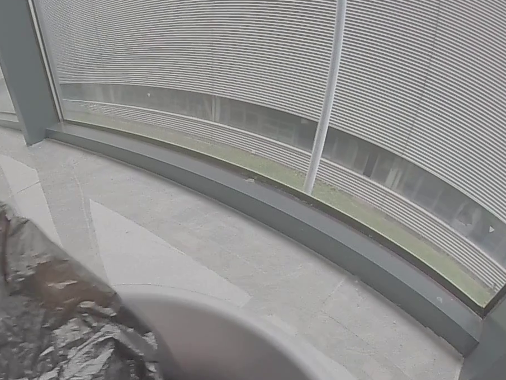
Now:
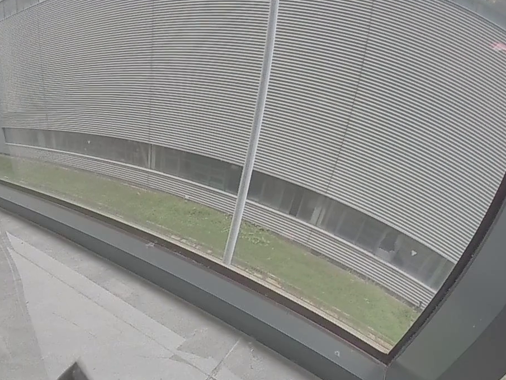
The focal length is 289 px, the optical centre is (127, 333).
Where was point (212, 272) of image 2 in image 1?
[315, 210]
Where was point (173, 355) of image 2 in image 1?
[281, 287]
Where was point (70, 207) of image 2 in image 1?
[160, 144]
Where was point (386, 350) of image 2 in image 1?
[482, 303]
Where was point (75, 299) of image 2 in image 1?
[176, 231]
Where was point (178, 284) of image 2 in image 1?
[282, 219]
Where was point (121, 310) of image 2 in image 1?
[225, 242]
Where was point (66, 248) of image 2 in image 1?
[160, 184]
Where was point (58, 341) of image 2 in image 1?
[165, 268]
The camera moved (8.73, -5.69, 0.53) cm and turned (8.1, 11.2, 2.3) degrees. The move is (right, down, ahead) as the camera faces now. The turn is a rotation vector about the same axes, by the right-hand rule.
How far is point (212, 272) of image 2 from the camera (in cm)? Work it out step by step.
In image 1: (315, 210)
Lens distortion: too large to triangulate
Depth by eye ≈ 58.1 cm
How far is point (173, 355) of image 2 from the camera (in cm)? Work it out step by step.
In image 1: (281, 287)
Lens distortion: too large to triangulate
Depth by eye ≈ 49.7 cm
